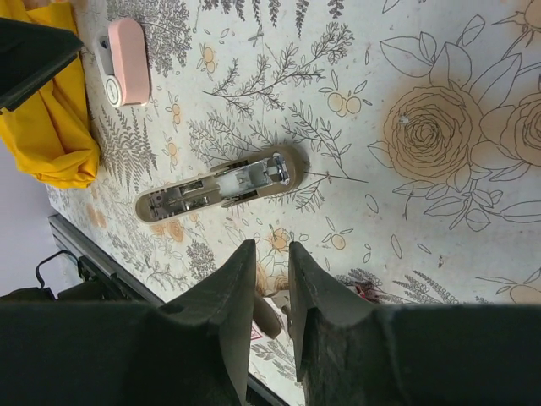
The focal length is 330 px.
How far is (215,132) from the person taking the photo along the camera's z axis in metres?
0.24

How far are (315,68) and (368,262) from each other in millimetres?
106

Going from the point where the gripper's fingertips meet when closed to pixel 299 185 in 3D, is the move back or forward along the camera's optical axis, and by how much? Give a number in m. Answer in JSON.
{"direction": "forward", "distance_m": 0.049}

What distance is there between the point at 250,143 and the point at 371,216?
0.09 meters

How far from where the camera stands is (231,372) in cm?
6.5

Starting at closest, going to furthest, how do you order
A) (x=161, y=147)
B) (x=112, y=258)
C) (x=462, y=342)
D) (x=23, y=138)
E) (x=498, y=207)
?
1. (x=462, y=342)
2. (x=498, y=207)
3. (x=161, y=147)
4. (x=23, y=138)
5. (x=112, y=258)

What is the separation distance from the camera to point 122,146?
356 millimetres

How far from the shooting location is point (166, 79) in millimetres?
264

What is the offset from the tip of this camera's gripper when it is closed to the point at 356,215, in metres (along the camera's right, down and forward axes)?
(0.045, -0.014, 0.028)

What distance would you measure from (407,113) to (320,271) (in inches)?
3.38

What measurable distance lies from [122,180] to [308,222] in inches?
10.67

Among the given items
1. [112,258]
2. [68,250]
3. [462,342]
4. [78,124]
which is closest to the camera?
[462,342]

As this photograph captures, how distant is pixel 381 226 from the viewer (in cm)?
16.9

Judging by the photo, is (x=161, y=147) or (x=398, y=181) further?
(x=161, y=147)

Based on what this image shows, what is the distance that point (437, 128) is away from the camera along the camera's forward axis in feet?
0.45

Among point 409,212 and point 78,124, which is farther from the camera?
point 78,124

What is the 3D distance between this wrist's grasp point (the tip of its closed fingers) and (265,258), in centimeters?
9.4

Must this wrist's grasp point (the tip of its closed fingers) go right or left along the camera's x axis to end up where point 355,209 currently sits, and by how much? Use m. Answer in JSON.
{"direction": "right", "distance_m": 0.044}

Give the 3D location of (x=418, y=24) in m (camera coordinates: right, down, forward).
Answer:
(0.058, -0.073, 0.131)

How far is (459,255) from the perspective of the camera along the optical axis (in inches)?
5.75

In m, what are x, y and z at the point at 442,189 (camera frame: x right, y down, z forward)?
(0.073, -0.008, 0.143)

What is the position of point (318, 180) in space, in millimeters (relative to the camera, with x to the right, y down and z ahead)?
(25, -15, 188)

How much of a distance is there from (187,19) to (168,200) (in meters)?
0.13

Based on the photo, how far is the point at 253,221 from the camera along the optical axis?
23.9cm

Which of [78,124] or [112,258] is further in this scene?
[112,258]

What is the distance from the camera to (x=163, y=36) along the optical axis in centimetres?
25.0

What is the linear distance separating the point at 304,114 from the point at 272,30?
4.9cm
